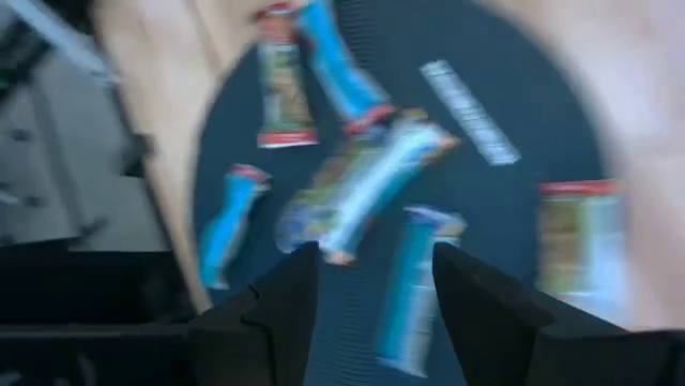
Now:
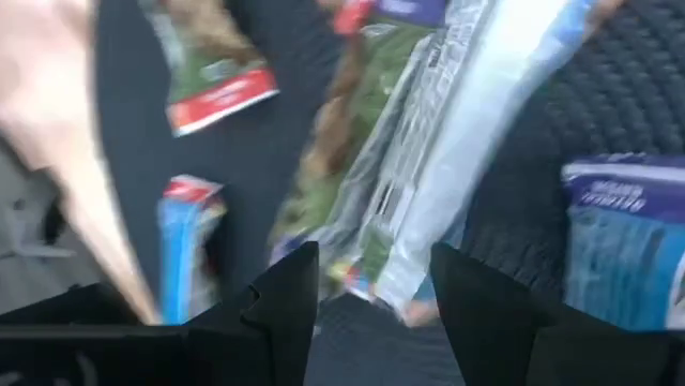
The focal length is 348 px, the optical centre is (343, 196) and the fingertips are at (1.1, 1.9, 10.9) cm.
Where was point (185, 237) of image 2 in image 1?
[247, 194]
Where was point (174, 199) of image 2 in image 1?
[243, 175]
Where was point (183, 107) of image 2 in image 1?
[267, 136]
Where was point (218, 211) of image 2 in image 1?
[266, 188]
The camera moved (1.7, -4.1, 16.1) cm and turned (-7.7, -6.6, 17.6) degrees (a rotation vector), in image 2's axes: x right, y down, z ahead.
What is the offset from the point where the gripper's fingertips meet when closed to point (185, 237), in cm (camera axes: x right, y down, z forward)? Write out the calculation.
Same point in image 1: (247, 194)
Lens distortion: small
Corrected for the turn = (247, 194) rotated by (7.7, 6.6, -17.6) degrees = (285, 171)
Shift in x = 285 − 185 = 100 px
Pixels from centre = 285 − 343 = -58 px
Depth = (focal length × move right − pixels from centre × move ahead) ÷ shift = (348 × 1.7 − (-58) × 16.1) ÷ 100 = (591.6 − (-933.8)) ÷ 100 = 1525.4 ÷ 100 = 15.3 cm
Right of the camera = (x − centre x) × depth ÷ focal length = (185 − 343) × 15.3 ÷ 348 = -6.9 cm
Down from the camera = (y − centre y) × depth ÷ focal length = (237 − 196) × 15.3 ÷ 348 = 1.8 cm
Offset = (right, down, depth) − fingertips = (-6.9, 1.8, 15.3) − (1.1, 1.9, 10.9) = (-8.0, -0.1, 4.4) cm
Between the fingers? no
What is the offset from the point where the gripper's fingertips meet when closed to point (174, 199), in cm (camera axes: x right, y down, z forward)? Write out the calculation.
Same point in image 1: (243, 175)
Lens distortion: small
Corrected for the turn = (243, 175) rotated by (7.7, 6.6, -17.6) degrees = (275, 154)
Shift in x = 275 − 174 = 101 px
Pixels from centre = 275 − 343 = -68 px
Depth = (focal length × move right − pixels from centre × move ahead) ÷ shift = (348 × 1.7 − (-68) × 16.1) ÷ 101 = (591.6 − (-1094.8)) ÷ 101 = 1686.4 ÷ 101 = 16.7 cm
Right of the camera = (x − centre x) × depth ÷ focal length = (174 − 343) × 16.7 ÷ 348 = -8.1 cm
Down from the camera = (y − centre y) × depth ÷ focal length = (199 − 196) × 16.7 ÷ 348 = 0.1 cm
Offset = (right, down, depth) − fingertips = (-8.1, 0.1, 16.7) − (1.1, 1.9, 10.9) = (-9.2, -1.8, 5.8) cm
Between the fingers? no
